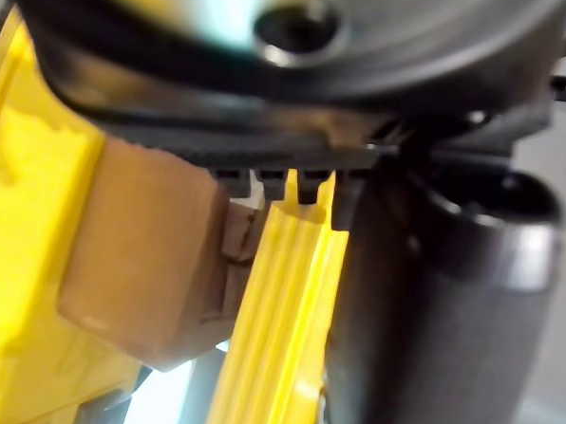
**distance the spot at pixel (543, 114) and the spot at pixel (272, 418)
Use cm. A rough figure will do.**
24 cm.

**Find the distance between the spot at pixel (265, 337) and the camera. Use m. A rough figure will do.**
0.21 m.

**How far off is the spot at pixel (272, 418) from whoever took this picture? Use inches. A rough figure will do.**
8 in.

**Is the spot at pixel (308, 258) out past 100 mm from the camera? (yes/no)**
Yes.

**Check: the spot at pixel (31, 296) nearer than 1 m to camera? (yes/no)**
Yes.

